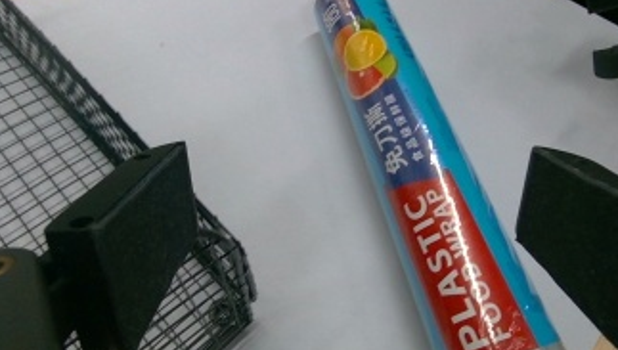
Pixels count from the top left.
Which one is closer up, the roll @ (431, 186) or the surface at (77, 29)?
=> the roll @ (431, 186)
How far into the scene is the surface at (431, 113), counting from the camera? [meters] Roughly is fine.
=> 0.25 m
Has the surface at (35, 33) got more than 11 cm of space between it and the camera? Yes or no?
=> yes
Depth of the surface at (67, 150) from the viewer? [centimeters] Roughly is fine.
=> 29 cm
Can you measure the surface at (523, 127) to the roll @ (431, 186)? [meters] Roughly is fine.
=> 0.15 m
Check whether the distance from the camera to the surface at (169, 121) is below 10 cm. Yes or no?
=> no
